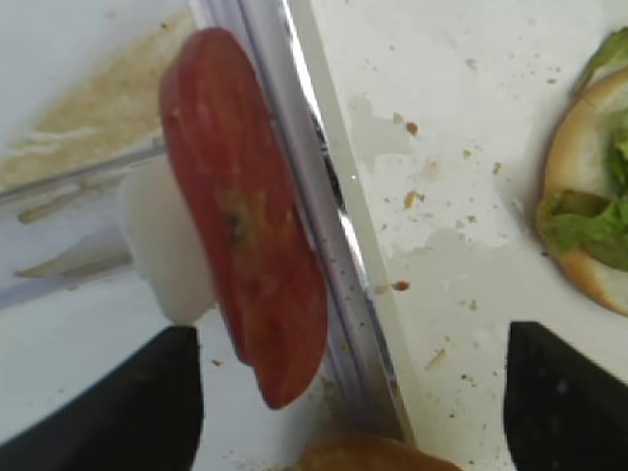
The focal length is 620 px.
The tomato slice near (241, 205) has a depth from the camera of 5 in.
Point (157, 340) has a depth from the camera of 4 in.
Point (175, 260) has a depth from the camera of 6 in.
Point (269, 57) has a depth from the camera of 7 in.
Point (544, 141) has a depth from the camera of 8 in.
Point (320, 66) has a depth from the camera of 7 in.
